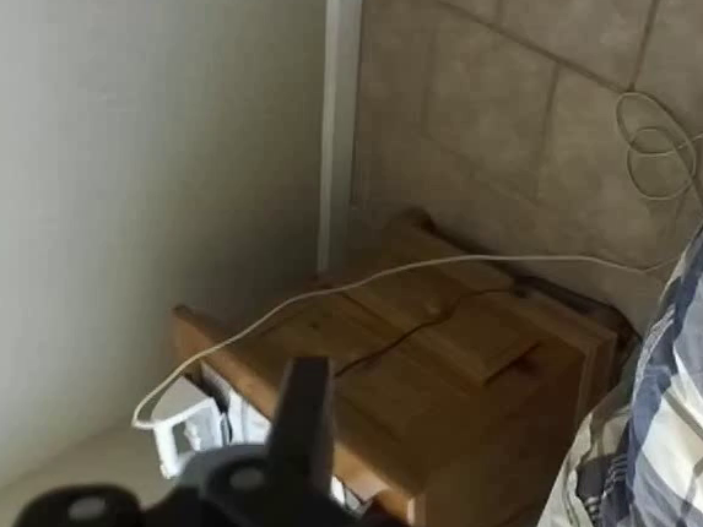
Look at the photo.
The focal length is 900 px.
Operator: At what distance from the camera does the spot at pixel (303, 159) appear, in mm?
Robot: Looks like 2171mm.
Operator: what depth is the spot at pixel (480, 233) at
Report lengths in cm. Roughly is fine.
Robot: The camera is 209cm from the spot at pixel (480, 233).
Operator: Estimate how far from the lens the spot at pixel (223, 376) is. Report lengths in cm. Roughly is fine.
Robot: I'd estimate 159cm.
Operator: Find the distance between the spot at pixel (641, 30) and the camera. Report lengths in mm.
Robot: About 1568mm.
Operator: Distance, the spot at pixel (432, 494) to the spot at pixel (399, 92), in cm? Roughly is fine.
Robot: Around 106cm, point to point.
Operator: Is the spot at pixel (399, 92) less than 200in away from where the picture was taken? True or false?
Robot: True.
